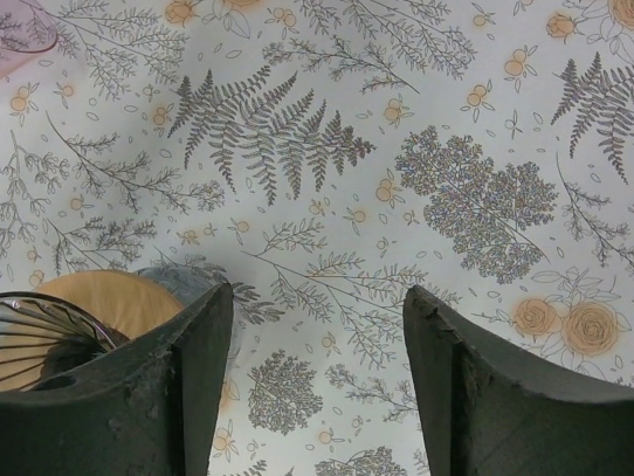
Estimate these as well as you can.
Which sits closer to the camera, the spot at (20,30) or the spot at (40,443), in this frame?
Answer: The spot at (40,443).
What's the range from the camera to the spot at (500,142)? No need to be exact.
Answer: 13 inches.
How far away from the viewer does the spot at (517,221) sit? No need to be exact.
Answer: 13 inches.
